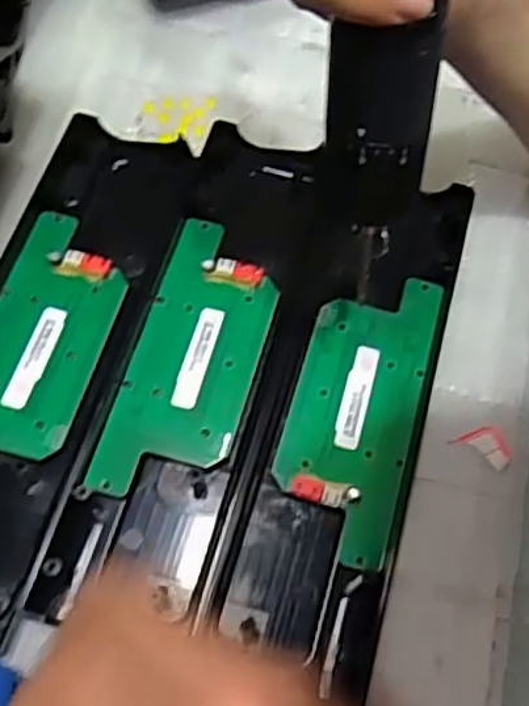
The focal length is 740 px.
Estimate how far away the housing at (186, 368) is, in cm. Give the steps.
Endpoints: (216, 121), (196, 609)
Physical span ≈ 22.3 cm
Span in the image = √((216 − 196)² + (609 − 121)²) = 488 px
Depth = focal length × physical span ÷ span in the image = 740 × 22.3 ÷ 488 = 33.8 cm
